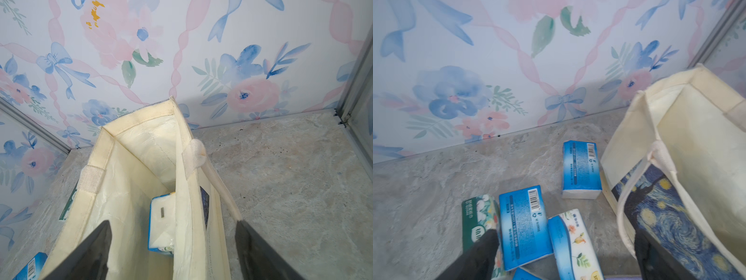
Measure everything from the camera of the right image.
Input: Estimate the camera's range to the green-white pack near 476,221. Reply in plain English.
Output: The green-white pack near 476,221 has a depth from the camera of 0.30 metres.
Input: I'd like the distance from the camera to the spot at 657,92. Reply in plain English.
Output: By my estimate, the spot at 657,92 is 0.27 metres from the camera.
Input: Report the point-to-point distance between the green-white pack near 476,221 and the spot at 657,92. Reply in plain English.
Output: distance from the green-white pack near 476,221 to the spot at 657,92 is roughly 0.39 metres
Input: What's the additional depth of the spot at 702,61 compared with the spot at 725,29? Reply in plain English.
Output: From the viewpoint, the spot at 702,61 is farther than the spot at 725,29 by approximately 0.08 metres.
